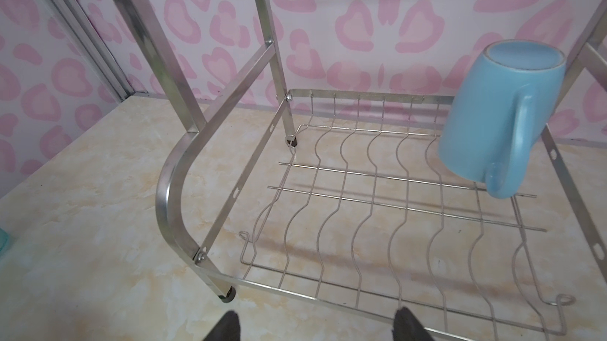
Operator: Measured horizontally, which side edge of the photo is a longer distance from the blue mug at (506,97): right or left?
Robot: left
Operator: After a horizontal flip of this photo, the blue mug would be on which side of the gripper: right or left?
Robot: left
